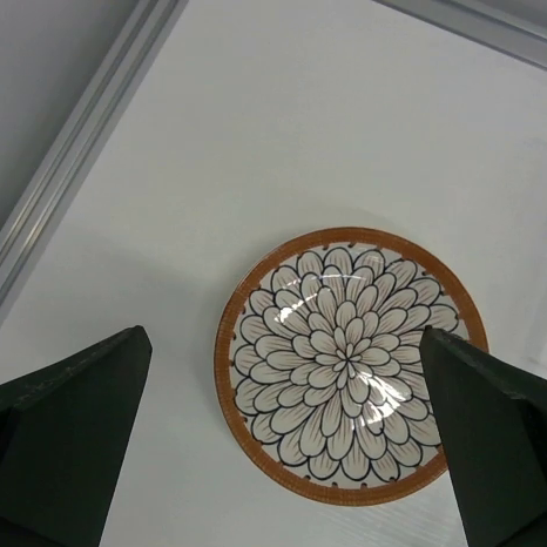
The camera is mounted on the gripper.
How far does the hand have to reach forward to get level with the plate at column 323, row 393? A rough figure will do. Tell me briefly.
8 centimeters more.
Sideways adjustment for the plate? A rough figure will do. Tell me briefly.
Around 2 centimeters right.
